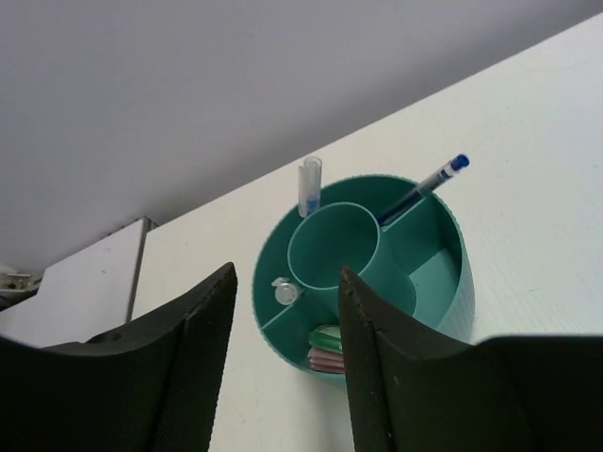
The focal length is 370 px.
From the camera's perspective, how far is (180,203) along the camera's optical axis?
22.55 inches

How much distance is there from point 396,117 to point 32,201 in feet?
1.717

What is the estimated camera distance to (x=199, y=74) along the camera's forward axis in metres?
0.425

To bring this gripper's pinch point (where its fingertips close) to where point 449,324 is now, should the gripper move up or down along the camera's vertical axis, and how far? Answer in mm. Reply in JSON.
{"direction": "down", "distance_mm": 37}

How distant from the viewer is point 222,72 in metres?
0.426

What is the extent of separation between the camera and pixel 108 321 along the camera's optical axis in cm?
48.2

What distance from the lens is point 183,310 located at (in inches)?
3.83

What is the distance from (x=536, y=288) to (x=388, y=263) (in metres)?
0.129

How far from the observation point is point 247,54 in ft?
1.358

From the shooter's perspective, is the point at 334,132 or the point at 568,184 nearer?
the point at 568,184

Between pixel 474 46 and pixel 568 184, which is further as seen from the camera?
pixel 474 46

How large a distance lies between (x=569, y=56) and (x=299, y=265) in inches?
14.56

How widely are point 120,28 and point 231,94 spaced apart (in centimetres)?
13.1

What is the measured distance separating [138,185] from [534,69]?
0.520 metres

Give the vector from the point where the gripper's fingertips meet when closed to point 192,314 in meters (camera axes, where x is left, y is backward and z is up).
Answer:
(0.022, 0.055, -0.005)

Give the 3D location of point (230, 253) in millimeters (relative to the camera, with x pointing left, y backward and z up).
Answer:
(87, -448, -27)

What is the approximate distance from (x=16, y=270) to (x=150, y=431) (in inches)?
28.94

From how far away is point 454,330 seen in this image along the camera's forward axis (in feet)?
0.728

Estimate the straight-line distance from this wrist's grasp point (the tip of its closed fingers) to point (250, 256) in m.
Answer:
0.287

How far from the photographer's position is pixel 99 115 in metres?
0.447

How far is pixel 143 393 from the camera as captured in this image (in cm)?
6.3

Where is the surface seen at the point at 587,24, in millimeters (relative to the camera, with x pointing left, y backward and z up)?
(-306, -392, 222)

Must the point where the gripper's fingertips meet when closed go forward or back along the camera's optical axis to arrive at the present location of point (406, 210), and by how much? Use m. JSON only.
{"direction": "forward", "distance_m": 0.095}

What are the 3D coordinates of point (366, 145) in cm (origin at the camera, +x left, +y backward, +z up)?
(-7.7, -44.4, 10.4)

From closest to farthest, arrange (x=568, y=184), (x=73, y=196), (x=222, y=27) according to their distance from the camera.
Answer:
(x=568, y=184) → (x=222, y=27) → (x=73, y=196)

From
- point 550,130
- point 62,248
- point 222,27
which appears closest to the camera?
point 550,130

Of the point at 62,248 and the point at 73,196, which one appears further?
the point at 62,248
